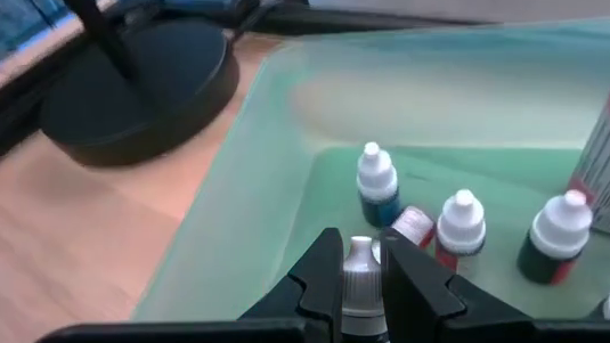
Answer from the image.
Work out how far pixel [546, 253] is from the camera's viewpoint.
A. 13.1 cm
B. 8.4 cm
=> A.
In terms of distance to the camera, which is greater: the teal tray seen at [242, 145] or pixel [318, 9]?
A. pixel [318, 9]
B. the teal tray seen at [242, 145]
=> A.
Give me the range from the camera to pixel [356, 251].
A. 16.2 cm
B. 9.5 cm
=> B.
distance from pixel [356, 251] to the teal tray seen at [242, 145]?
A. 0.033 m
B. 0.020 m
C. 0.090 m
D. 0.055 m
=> C.
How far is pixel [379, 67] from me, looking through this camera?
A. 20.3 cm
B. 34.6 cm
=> A.
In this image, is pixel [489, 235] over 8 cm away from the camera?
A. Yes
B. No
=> A.
